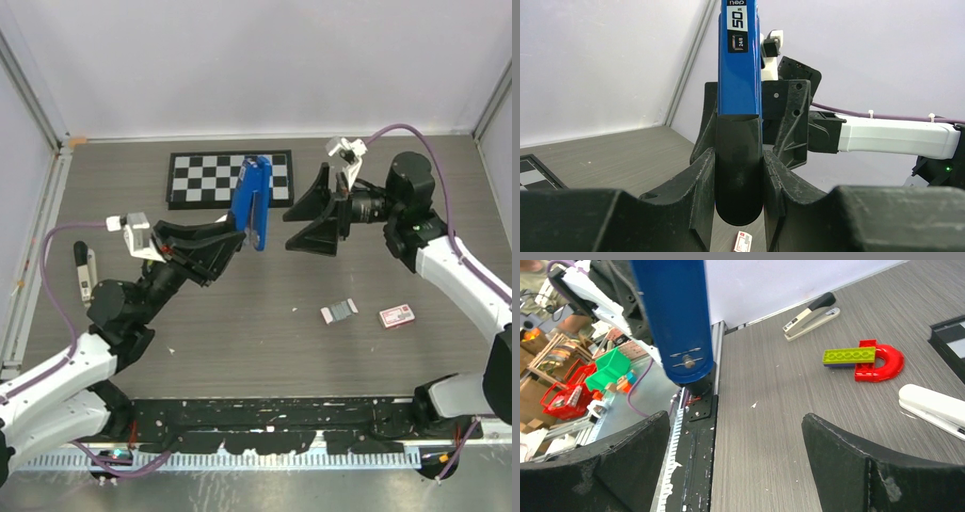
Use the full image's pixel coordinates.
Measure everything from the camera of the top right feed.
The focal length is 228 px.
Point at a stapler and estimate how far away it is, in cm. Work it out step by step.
Pixel: (739, 63)
Edge pixels: (717, 113), (761, 112)
Size in pixels = √((761 − 717)² + (113 − 112)²) = 44 px
True size ≈ 2.6 cm
Depth = focal length × true size ÷ size in pixels = 228 × 2.6 ÷ 44 = 13.5 cm
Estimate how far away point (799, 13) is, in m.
0.735
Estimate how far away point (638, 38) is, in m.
0.680
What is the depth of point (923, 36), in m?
0.614
